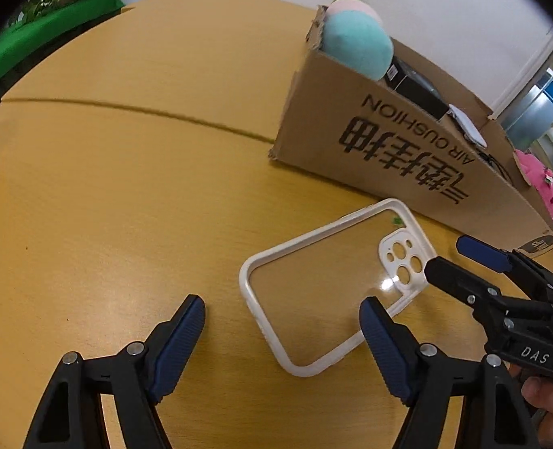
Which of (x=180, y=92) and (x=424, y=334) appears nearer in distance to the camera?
(x=424, y=334)

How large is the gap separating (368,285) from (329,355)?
5.5 cm

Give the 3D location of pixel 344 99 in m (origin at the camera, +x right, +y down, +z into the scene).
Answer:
(0.038, -0.071, 0.124)

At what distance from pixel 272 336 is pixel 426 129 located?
153 millimetres

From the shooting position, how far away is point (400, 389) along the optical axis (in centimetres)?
6.2

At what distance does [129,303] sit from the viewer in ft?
0.37

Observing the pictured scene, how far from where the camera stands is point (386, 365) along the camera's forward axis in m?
0.08

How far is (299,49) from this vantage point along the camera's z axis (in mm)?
319

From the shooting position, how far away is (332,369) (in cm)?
12.4

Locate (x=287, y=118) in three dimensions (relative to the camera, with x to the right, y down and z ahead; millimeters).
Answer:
(6, -66, 146)

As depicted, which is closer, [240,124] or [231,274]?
[231,274]

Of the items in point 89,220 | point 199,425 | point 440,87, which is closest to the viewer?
point 199,425

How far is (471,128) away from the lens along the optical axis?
34.5 centimetres

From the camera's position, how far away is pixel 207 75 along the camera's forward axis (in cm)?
22.1

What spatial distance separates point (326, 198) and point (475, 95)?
0.49 meters

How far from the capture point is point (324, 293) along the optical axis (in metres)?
0.14

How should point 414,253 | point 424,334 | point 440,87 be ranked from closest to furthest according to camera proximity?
point 424,334
point 414,253
point 440,87

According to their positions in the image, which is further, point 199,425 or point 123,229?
point 123,229

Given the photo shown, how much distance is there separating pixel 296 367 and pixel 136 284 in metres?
0.10

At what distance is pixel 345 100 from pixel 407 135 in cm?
4.7

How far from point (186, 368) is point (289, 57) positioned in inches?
14.41

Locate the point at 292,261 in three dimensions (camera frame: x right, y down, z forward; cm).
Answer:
(1.0, 2.2, 14.9)

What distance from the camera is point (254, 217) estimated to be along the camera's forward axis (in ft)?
0.52
